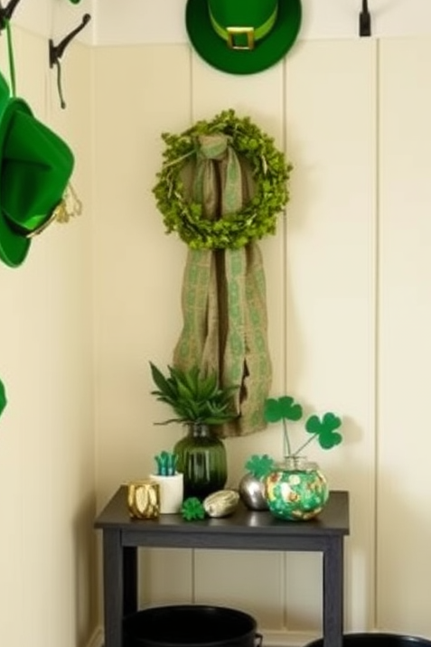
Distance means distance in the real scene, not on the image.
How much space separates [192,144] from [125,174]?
0.68ft

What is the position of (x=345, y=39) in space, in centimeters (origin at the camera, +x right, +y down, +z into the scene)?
(31, -68, 316)

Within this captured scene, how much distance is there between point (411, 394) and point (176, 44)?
1028mm

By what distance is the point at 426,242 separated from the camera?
3192mm

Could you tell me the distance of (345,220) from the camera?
3208 millimetres

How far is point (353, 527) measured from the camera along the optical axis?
3.27 meters

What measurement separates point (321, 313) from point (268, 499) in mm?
502

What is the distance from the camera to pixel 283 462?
3.24 metres

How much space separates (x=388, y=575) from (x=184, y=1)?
1491 millimetres

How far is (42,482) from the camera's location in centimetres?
269

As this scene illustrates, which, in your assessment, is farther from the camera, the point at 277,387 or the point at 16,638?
the point at 277,387

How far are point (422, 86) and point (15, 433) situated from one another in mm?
1360

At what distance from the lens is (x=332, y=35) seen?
3163mm

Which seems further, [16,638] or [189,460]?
[189,460]

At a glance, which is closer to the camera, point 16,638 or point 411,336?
point 16,638

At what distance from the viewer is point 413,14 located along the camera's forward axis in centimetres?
314

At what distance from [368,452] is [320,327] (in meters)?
0.33

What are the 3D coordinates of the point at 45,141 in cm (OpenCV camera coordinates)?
(-30, -32, 232)

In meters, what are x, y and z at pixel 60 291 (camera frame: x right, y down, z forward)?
(-0.34, -0.07, 2.88)

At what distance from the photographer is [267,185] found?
3.11 metres

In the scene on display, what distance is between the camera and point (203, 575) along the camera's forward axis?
10.9ft
